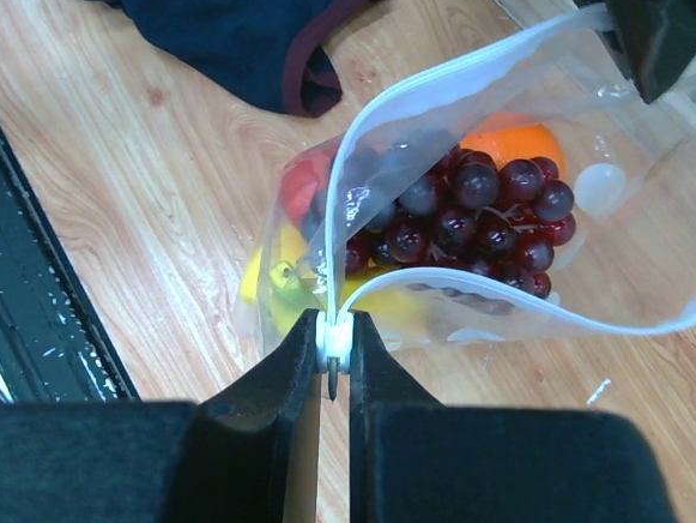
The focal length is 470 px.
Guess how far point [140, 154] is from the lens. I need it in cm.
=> I'd estimate 36.9 cm.
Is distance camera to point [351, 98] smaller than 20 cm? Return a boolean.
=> False
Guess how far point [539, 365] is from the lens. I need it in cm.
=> I'd say 35.2 cm.
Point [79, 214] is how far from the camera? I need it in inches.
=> Around 14.1 in.
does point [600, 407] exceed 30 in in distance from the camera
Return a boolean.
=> False
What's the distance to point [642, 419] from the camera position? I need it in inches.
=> It's roughly 13.7 in from the lens.
